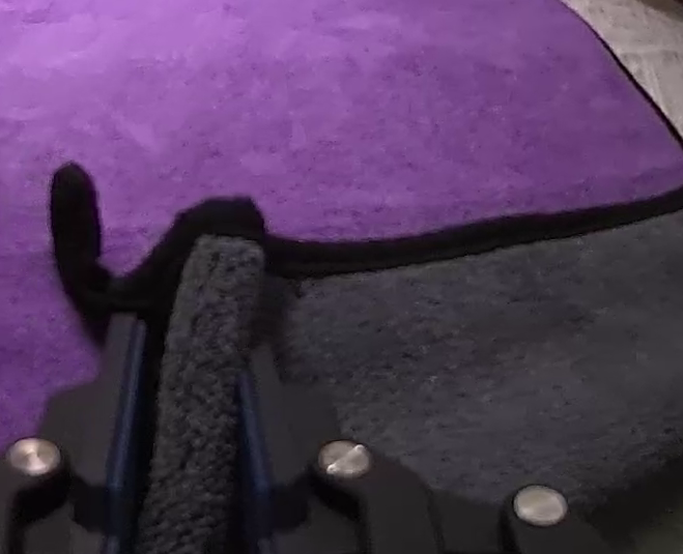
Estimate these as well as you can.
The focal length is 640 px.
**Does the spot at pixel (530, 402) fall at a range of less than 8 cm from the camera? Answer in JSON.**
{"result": false}

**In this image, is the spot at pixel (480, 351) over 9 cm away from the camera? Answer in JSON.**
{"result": true}

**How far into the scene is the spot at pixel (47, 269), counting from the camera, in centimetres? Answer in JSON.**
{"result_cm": 14.0}

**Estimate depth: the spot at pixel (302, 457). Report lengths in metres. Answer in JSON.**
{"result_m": 0.087}

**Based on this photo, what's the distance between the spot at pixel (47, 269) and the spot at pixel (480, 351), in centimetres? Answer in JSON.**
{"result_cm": 10.9}

